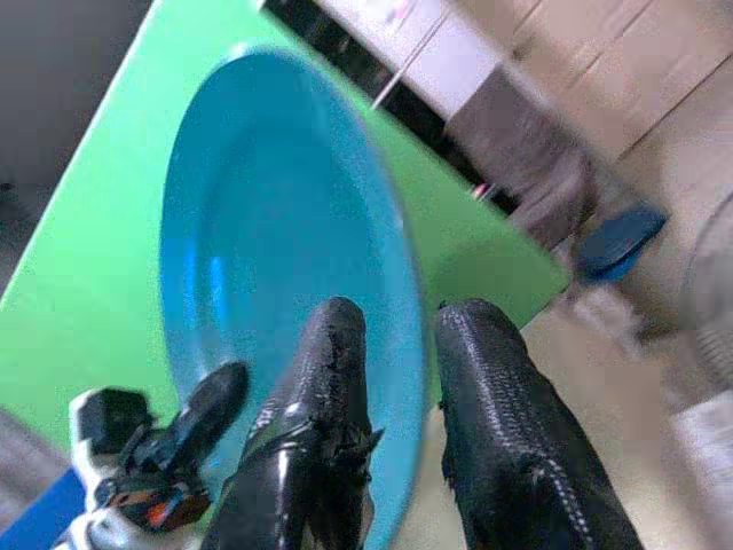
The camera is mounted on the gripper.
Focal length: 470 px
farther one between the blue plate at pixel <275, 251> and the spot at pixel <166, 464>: the spot at pixel <166, 464>
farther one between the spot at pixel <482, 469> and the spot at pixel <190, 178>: the spot at pixel <190, 178>
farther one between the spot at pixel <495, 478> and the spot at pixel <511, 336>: the spot at pixel <511, 336>
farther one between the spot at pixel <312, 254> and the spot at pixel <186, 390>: the spot at pixel <186, 390>
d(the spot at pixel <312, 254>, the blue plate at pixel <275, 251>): 3.3 cm
